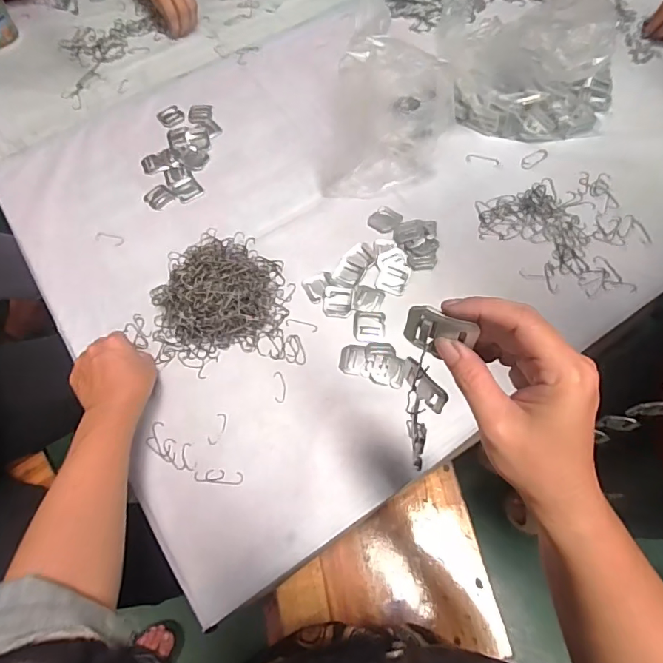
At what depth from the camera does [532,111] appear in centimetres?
74.7

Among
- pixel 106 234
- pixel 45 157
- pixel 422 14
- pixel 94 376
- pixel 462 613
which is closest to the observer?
pixel 94 376

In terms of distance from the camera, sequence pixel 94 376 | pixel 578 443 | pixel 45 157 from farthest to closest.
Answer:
pixel 45 157 → pixel 94 376 → pixel 578 443

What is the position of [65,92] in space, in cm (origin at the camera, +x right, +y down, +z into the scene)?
(-49.0, -44.0, 88.4)

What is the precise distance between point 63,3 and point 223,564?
33.31 inches

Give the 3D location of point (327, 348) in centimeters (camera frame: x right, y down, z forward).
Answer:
(-0.5, 2.2, 60.9)

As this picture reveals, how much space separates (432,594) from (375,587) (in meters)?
0.076

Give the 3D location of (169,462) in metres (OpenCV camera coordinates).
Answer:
(-0.187, 0.151, 0.553)

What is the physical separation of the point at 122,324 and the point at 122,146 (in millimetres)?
346

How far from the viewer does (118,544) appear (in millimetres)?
410

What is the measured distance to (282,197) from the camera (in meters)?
0.730

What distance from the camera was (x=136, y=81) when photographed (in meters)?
0.893

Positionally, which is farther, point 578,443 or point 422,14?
point 422,14

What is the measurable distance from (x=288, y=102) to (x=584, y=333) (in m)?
0.600

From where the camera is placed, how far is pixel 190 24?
0.918 metres

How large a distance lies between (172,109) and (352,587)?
808 mm

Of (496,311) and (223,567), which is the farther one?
(223,567)

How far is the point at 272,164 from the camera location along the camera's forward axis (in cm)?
76.3

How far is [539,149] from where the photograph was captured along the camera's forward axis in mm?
746

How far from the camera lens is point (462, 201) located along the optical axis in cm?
71.1

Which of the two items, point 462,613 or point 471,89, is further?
point 471,89

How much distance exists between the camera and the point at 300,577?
645 mm

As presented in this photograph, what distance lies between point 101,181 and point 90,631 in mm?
657
